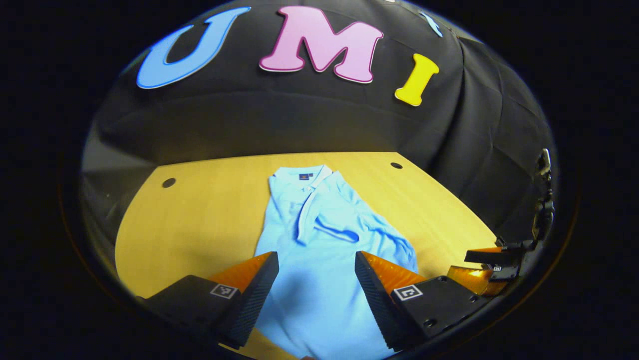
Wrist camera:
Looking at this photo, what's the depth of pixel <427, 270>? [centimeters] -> 22.4cm.
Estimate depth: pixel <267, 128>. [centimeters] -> 43.2cm from the camera.
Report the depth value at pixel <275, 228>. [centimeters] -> Depth: 27.2cm.
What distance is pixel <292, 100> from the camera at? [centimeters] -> It's 38.6cm away.
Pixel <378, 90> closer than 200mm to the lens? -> No.
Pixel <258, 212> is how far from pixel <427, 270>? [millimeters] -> I get 373mm.
